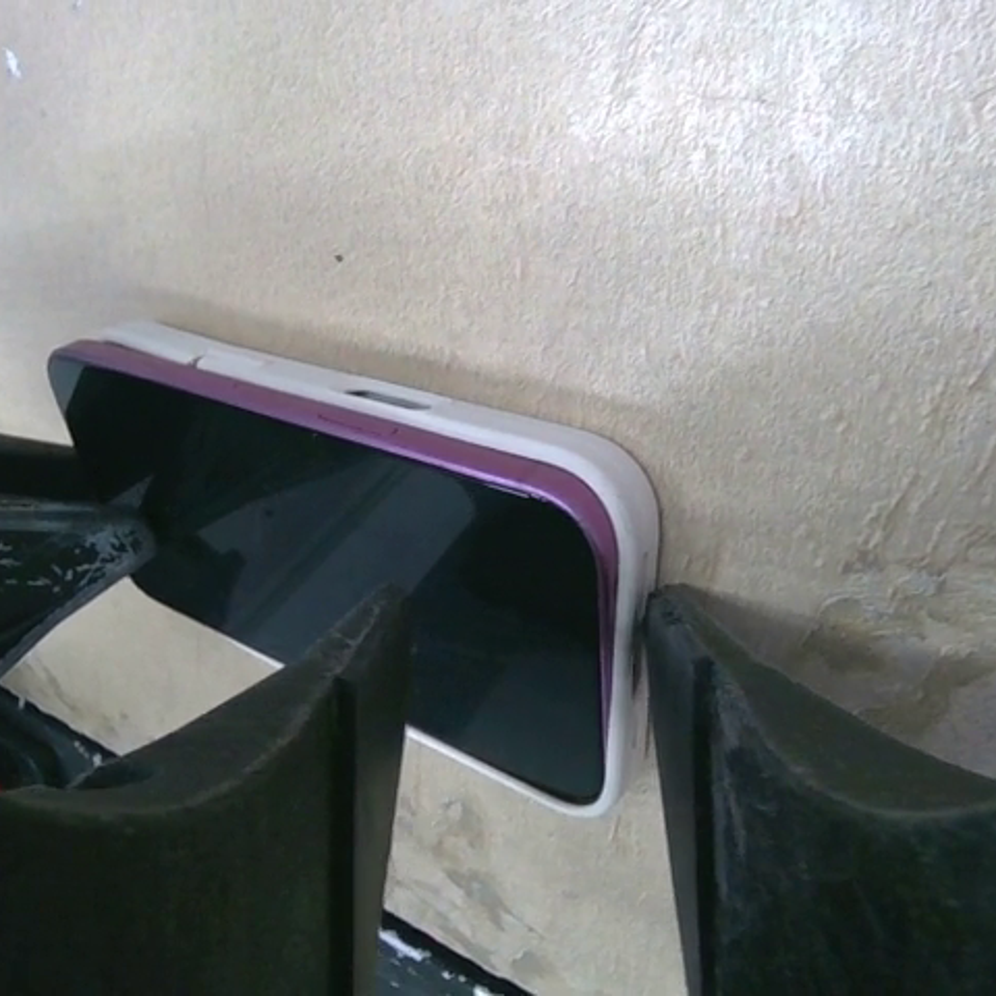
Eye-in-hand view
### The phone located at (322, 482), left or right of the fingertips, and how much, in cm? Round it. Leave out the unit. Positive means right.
-4

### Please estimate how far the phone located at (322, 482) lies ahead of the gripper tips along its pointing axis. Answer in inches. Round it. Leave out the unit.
1

